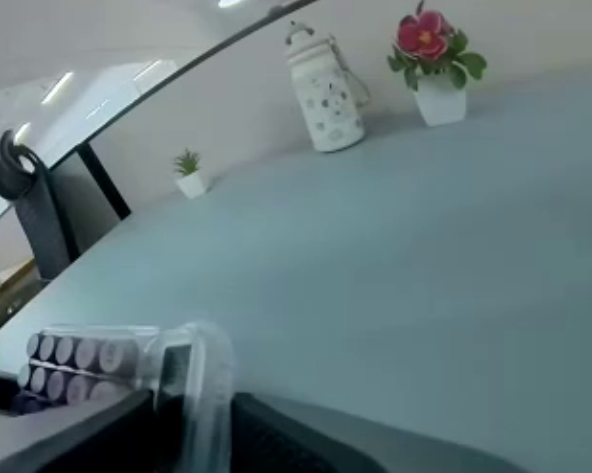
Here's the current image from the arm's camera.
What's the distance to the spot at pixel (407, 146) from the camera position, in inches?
roughly 14.7 in
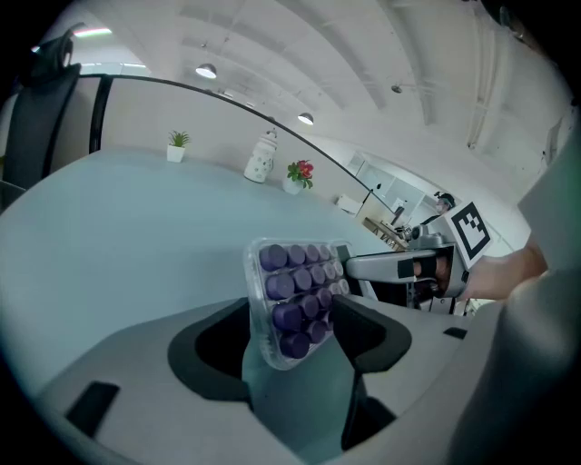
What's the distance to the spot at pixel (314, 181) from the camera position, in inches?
roughly 30.8 in
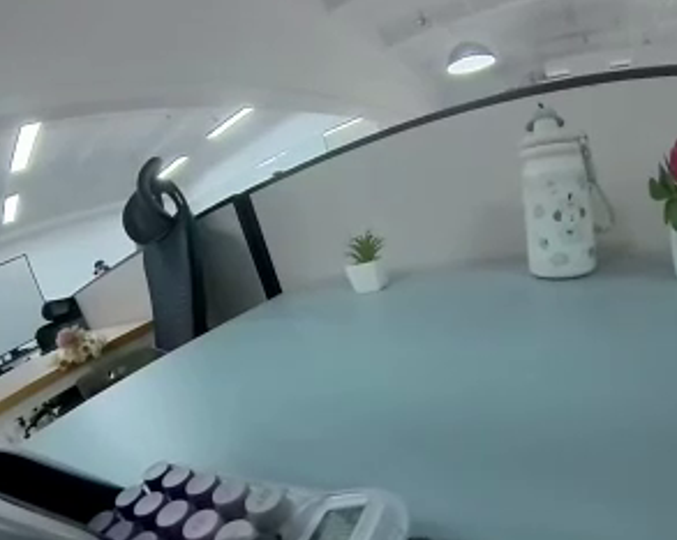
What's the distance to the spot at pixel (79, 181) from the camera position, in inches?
roughly 162.8 in
